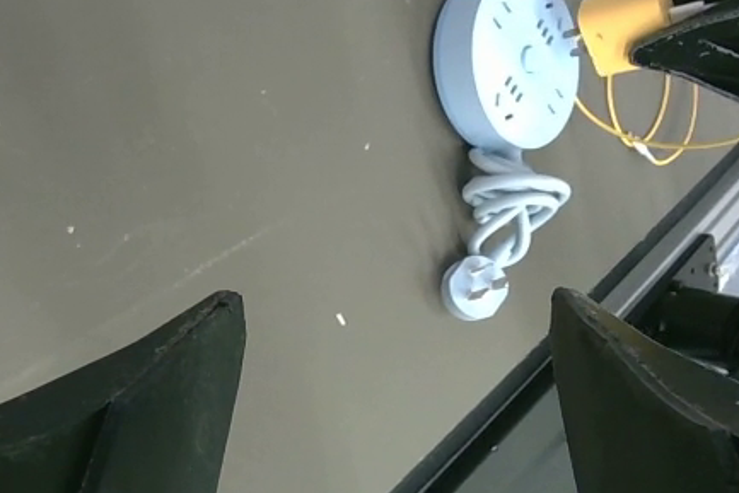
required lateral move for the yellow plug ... right
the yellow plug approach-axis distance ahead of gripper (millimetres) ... 216
